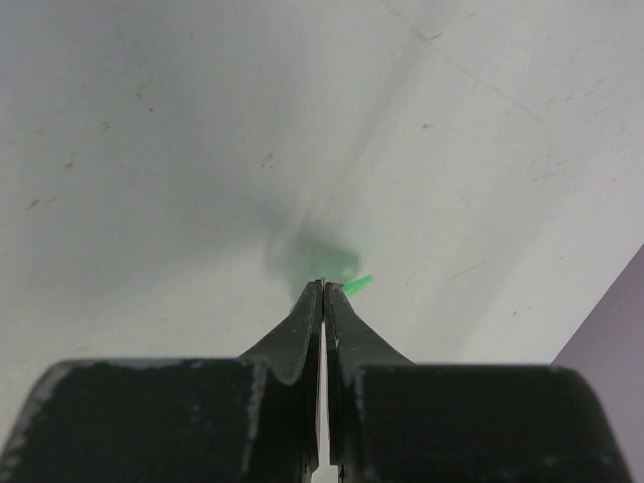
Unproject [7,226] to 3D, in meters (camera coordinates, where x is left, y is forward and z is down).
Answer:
(0.097, 0.119, -0.005)

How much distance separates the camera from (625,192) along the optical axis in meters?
0.33

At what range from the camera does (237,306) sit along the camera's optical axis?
0.18 m

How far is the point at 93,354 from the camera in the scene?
15.3cm

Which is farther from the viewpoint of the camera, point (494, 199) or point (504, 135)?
point (494, 199)

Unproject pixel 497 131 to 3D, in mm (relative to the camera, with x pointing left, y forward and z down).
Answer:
(-92, 210, -60)

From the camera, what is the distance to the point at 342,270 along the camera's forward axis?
200 millimetres

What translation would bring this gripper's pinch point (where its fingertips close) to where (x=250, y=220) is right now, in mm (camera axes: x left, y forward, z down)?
(30, 11, -26)

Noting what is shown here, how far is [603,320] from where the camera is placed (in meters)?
0.46

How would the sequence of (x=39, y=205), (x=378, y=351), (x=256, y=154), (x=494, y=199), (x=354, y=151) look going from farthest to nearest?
(x=494, y=199)
(x=354, y=151)
(x=256, y=154)
(x=39, y=205)
(x=378, y=351)

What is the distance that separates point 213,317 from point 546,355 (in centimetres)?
40.0

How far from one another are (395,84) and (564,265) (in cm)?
25.9

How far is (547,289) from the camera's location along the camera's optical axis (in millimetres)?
343

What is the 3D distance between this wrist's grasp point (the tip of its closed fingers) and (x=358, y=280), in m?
0.06

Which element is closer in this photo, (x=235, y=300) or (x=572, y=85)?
(x=235, y=300)

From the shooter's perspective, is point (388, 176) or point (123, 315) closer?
point (123, 315)

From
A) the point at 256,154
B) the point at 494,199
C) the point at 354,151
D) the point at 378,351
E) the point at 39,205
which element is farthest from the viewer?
the point at 494,199

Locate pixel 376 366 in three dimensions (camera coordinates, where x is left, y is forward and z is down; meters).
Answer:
(-0.004, 0.034, 0.011)

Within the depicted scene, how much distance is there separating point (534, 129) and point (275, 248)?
16.6 centimetres

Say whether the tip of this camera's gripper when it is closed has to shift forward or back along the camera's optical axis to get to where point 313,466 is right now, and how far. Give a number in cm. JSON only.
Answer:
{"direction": "back", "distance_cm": 6.5}

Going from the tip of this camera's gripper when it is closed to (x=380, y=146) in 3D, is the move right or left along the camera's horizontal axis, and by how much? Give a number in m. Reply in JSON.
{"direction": "right", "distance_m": 0.025}

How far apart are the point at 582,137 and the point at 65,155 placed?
0.930 ft

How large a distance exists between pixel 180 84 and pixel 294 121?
43 millimetres

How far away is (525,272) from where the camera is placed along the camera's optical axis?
305mm

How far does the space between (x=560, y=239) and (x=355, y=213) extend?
8.29 inches

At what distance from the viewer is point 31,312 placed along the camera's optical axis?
0.439 ft

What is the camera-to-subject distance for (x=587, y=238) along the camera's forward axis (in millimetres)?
334
